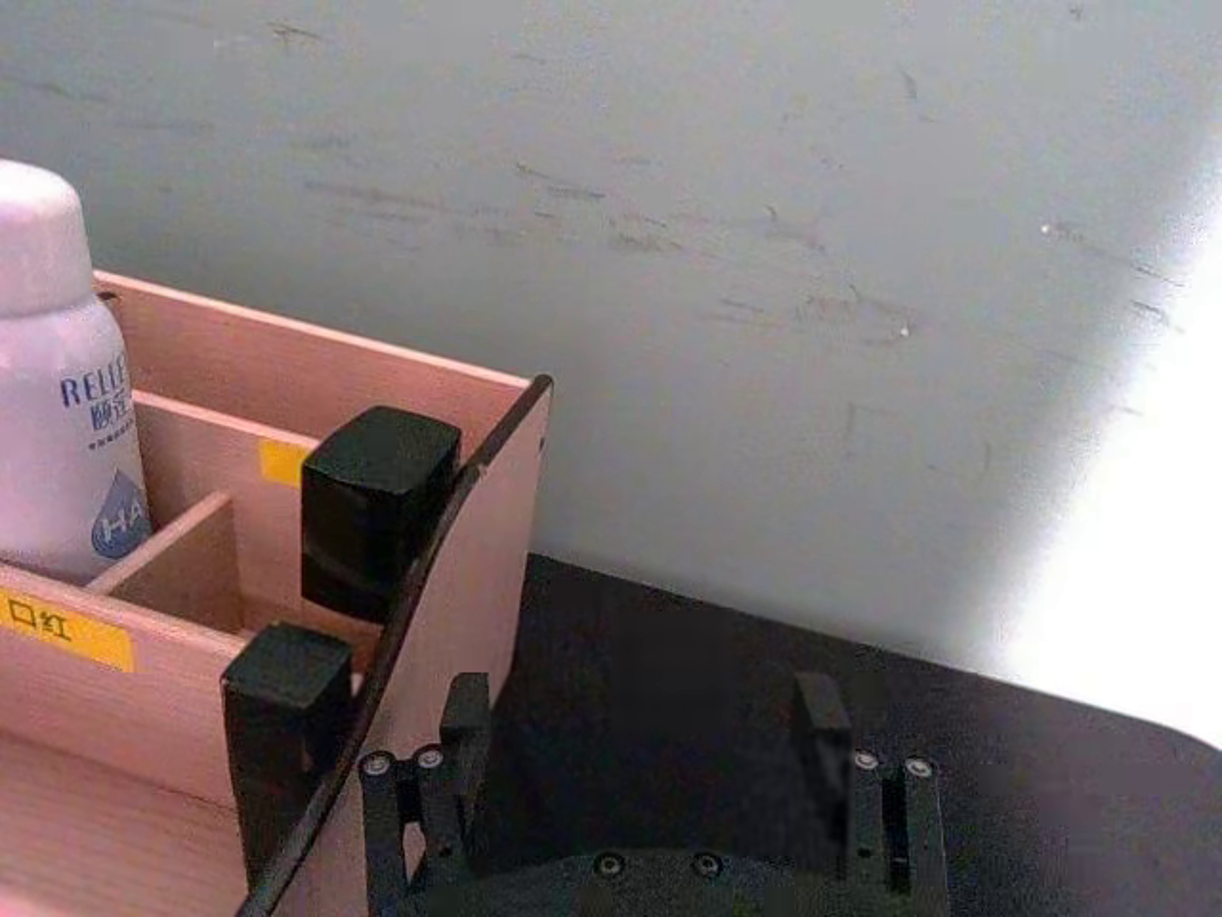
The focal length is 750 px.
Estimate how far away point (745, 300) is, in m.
0.326
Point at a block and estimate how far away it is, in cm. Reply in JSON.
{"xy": [379, 505], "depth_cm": 17.0}
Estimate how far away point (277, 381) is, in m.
0.271
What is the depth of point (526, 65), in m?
0.299
